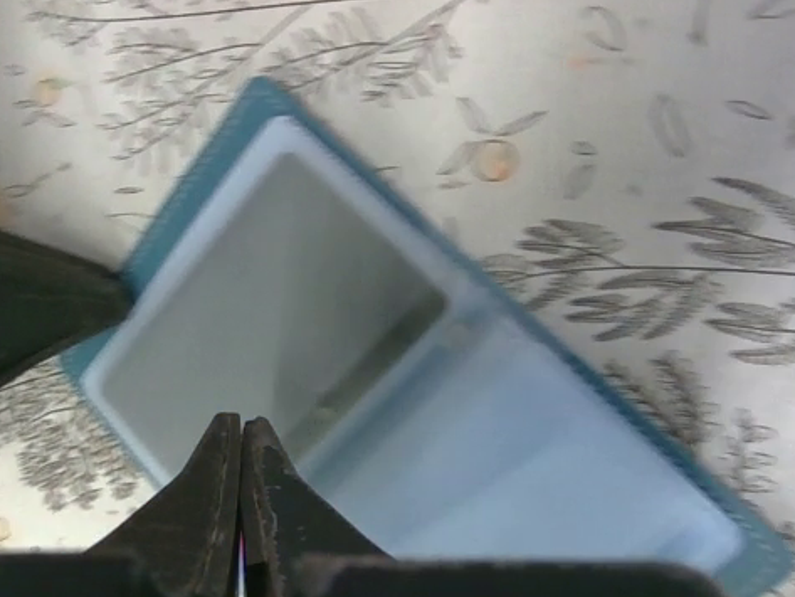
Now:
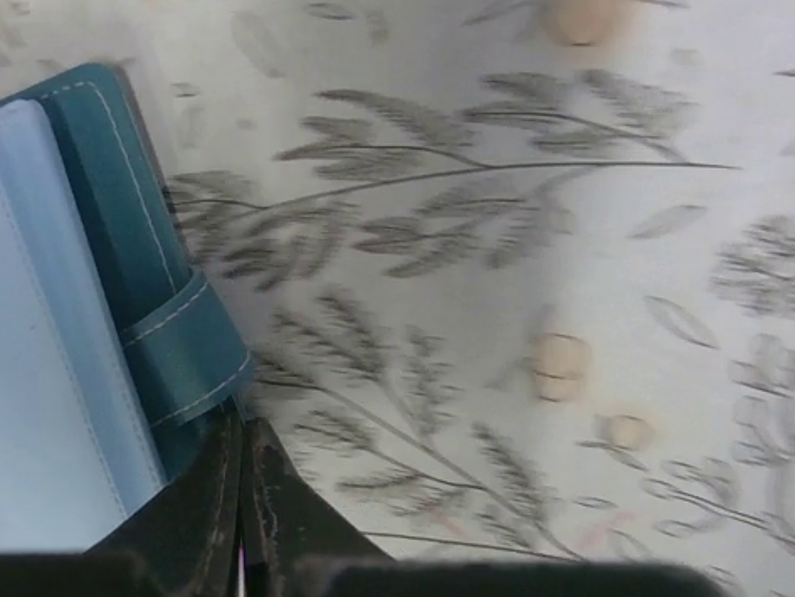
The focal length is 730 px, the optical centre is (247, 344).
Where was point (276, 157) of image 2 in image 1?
[654, 225]
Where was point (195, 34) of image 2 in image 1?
[610, 104]
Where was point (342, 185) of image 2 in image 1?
[711, 264]
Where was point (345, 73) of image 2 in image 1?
[747, 165]
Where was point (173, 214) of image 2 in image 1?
[532, 252]
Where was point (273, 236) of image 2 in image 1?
[626, 293]
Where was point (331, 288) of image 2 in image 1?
[671, 354]
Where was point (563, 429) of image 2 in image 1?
out of view
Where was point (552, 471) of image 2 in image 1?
out of view
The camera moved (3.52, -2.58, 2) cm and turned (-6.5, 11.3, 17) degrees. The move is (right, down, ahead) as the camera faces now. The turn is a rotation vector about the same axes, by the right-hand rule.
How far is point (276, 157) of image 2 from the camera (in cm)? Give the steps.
Same point in image 1: (654, 225)
Lens distortion: small
Corrected for the turn = (654, 225) rotated by (6.5, -11.3, -17) degrees = (433, 63)
Parallax in x = 433 − 276 = 157 px
Pixels from centre = 433 − 247 = 186 px
Depth = (focal length × move right − pixels from centre × move ahead) ÷ parallax = (730 × 3.52 − 186 × 2) ÷ 157 = (2569.6 − 372) ÷ 157 = 2197.6 ÷ 157 = 14.0 cm
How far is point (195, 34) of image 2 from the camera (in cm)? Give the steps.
Same point in image 1: (610, 104)
Lens distortion: small
Corrected for the turn = (610, 104) rotated by (6.5, -11.3, -17) degrees = (366, -47)
Parallax in x = 366 − 195 = 171 px
Pixels from centre = 366 − 247 = 119 px
Depth = (focal length × move right − pixels from centre × move ahead) ÷ parallax = (730 × 3.52 − 119 × 2) ÷ 171 = (2569.6 − 238) ÷ 171 = 2331.6 ÷ 171 = 13.6 cm
